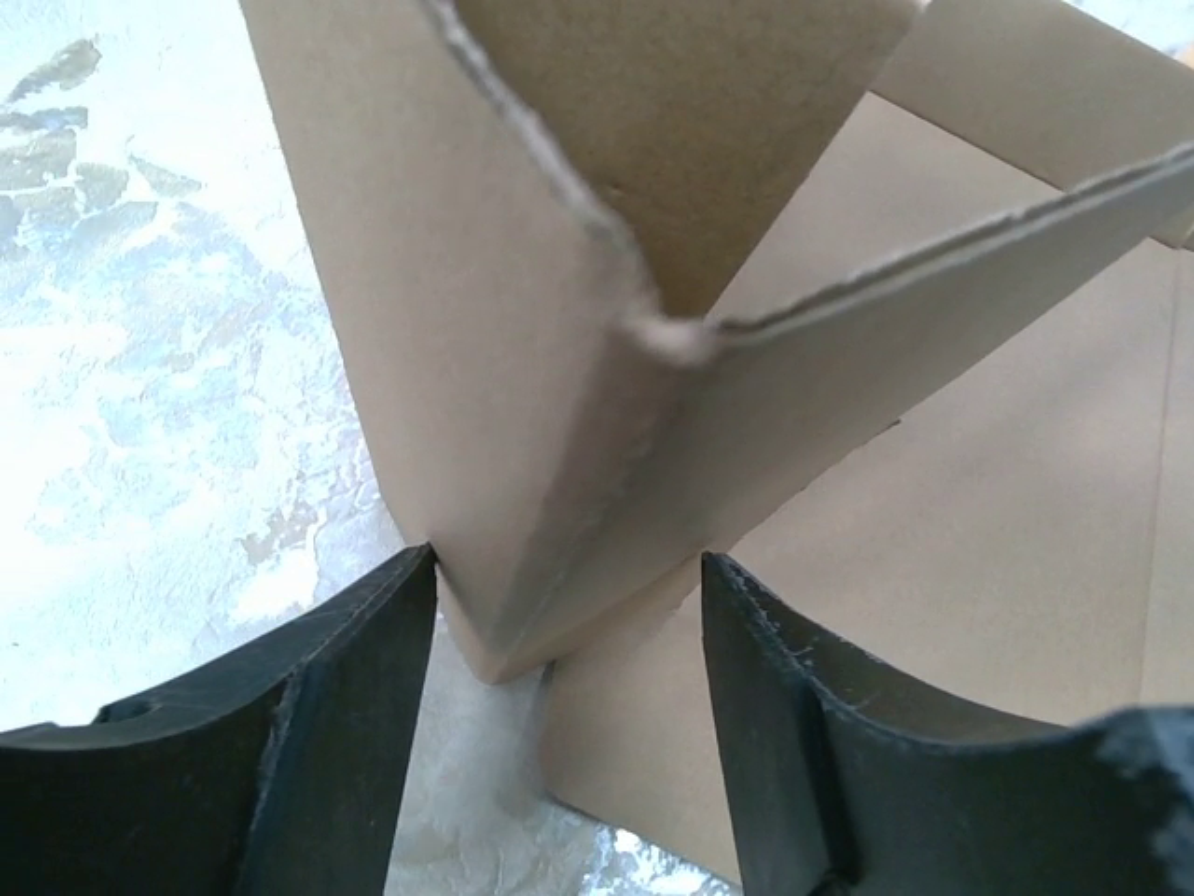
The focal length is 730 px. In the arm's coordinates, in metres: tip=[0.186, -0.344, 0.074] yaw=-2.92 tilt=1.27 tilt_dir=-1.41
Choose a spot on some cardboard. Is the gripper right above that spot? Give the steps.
Cardboard: pixel (997, 546)
Spot straight below the gripper: (535, 629)
Offset right in the picture ≈ 0.157 m
Offset up in the picture ≈ 0.032 m
Picture right, in the arm's axes = (cos(yaw), sin(yaw)) = (cos(-2.92), sin(-2.92)) = (-0.976, -0.220)
Picture up, in the arm's axes = (-sin(yaw), cos(yaw)) = (0.220, -0.976)
Move = offset right · picture right + offset up · picture up = 0.157 · (-0.976, -0.220) + 0.032 · (0.220, -0.976) = (-0.146, -0.066) m
Goal = tip + move = (0.186, -0.344) + (-0.146, -0.066) = (0.040, -0.410) m
Length of the move = √((-0.146)² + (-0.066)²) = 0.160 m
Lined up (within 0.02 m)? 0.160 ≥ 0.02, so no
